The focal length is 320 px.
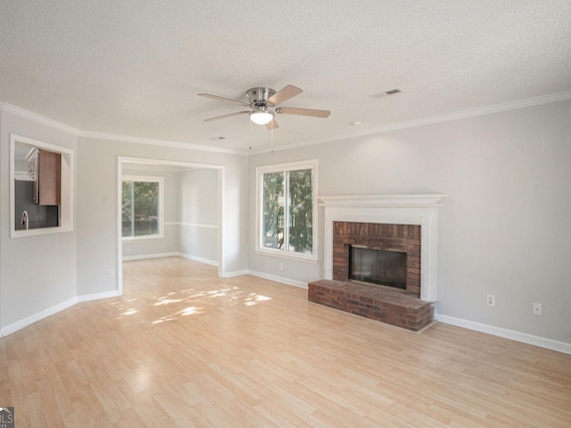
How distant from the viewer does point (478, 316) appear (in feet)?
12.9

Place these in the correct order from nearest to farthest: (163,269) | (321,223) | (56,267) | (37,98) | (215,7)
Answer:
(215,7) → (37,98) → (56,267) → (321,223) → (163,269)

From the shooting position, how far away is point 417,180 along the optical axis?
14.5 feet

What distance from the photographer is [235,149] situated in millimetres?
6531

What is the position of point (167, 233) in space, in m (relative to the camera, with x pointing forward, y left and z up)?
(9.27, 3.54, -0.57)

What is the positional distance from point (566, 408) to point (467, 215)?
6.95 feet

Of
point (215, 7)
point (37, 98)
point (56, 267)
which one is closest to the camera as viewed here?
point (215, 7)

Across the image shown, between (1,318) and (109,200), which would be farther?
(109,200)

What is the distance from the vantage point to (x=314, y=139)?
5.53m

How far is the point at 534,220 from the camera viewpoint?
140 inches

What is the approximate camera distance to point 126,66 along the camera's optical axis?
2570mm

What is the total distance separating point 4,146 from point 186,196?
561 centimetres

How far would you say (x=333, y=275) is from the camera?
5.27 metres

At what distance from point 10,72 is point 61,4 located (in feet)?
4.61

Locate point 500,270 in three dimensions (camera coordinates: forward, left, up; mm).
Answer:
(3767, -2477, -651)

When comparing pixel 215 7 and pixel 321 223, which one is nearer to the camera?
pixel 215 7

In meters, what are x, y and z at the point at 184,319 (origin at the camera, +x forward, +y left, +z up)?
(4.16, 1.36, -1.41)

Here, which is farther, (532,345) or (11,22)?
(532,345)

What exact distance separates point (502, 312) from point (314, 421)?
2786 mm

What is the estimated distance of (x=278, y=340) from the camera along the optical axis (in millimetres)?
3558

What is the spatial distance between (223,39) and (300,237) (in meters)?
4.18

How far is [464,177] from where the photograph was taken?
4031mm

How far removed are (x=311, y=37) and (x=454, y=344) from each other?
3389 millimetres
